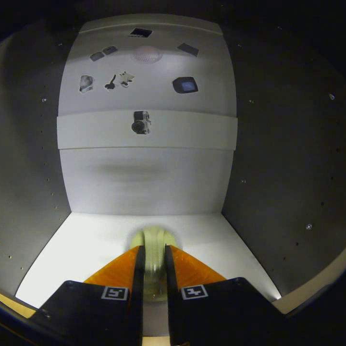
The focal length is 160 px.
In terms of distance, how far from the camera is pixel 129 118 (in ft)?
0.817

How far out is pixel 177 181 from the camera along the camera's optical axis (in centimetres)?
30.2

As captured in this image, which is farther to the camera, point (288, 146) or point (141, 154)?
point (141, 154)

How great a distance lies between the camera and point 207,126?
0.903 feet

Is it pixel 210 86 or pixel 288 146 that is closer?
pixel 288 146

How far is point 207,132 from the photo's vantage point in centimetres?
27.9

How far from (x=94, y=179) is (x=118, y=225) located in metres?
0.110

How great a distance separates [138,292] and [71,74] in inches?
14.63

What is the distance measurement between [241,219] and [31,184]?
0.359 meters

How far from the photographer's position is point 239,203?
0.277 m

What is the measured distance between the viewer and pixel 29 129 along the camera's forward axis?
148 mm

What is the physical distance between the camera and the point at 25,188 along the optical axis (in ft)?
0.482

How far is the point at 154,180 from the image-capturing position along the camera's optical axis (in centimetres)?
29.3

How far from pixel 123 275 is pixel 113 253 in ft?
0.444

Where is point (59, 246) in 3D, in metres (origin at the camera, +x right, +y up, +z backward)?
(-0.176, -0.134, -0.175)

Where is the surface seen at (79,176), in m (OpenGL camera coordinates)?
(-0.177, -0.005, -0.265)

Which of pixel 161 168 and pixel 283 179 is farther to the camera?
pixel 161 168
